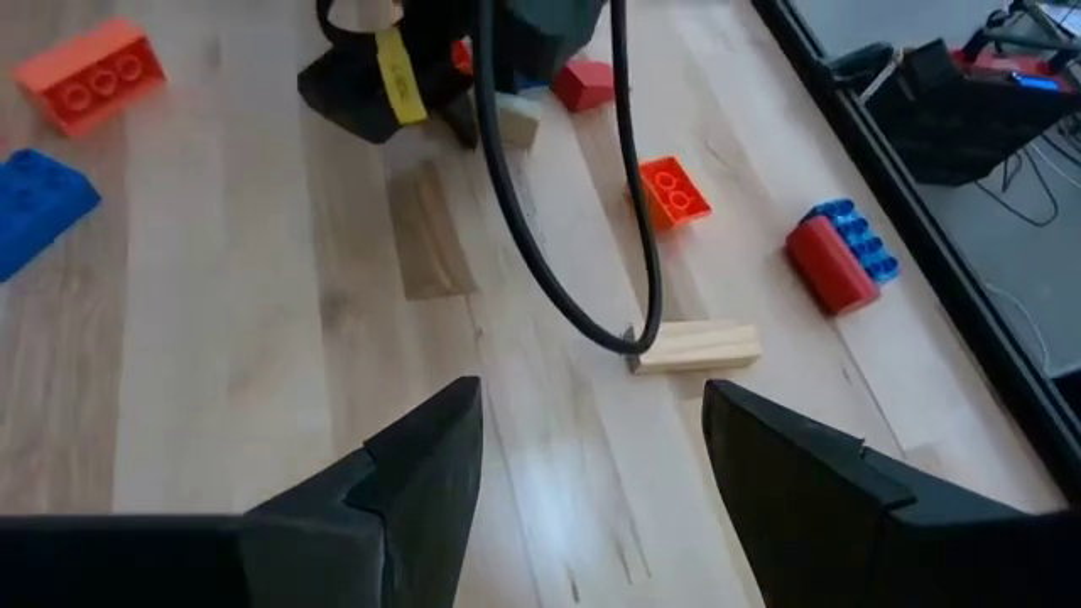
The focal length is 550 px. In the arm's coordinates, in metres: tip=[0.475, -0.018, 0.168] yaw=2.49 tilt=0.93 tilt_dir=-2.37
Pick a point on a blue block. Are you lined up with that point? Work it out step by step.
Blue block: pixel (838, 210)
Where the gripper would land if lowered vertically: (499, 538)
Offset right in the picture ≈ 0.214 m
Offset up in the picture ≈ 0.206 m
Picture right, in the arm's axes = (cos(yaw), sin(yaw)) = (cos(2.49), sin(2.49)) = (-0.795, 0.606)
Picture up, in the arm's axes = (-sin(yaw), cos(yaw)) = (-0.606, -0.795)
Move = offset right × picture right + offset up × picture up = 0.214 × (-0.795, 0.606) + 0.206 × (-0.606, -0.795) = (-0.295, -0.034) m
Target = tip + move = (0.475, -0.018) + (-0.295, -0.034) = (0.180, -0.052) m
Distance to move = √((-0.295)² + (-0.034)²) = 0.297 m
Lined up (within 0.02 m)? 0.297 ≥ 0.02, so no
